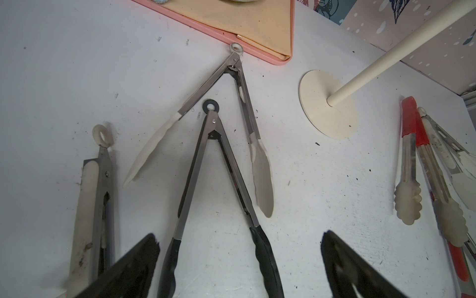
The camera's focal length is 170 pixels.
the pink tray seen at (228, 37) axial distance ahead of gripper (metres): 0.265
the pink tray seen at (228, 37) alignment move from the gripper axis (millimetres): left by 13 / up by 112
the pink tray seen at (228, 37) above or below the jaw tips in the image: above
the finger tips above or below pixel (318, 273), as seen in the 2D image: above
